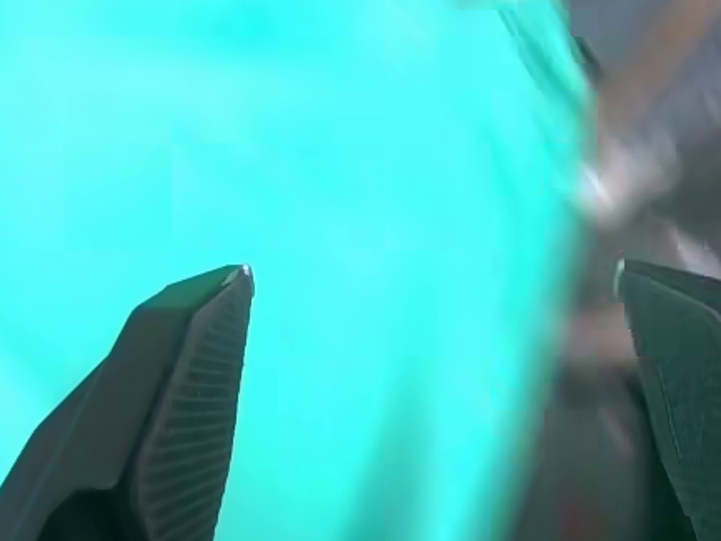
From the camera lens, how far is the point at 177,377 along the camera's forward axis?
71 mm

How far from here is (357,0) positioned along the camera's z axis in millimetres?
249

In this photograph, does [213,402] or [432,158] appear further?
[432,158]

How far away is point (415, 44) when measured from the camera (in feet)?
0.81

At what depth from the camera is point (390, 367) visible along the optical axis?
0.583 ft

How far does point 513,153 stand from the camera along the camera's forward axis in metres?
0.23

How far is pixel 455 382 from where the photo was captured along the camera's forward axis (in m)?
0.18

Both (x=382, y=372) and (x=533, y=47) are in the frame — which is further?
(x=533, y=47)

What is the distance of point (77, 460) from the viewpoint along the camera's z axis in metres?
0.06

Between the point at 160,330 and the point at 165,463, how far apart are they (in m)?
0.01

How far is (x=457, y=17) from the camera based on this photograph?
0.26 metres

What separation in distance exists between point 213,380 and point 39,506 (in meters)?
0.03

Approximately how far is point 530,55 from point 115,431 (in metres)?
0.24

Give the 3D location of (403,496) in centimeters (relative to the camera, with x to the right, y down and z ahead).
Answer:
(1.1, 5.5, 16.3)

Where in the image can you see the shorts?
(102, 74)

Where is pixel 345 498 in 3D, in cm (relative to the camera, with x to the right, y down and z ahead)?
(-0.3, 5.4, 15.9)

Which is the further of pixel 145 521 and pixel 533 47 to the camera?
pixel 533 47
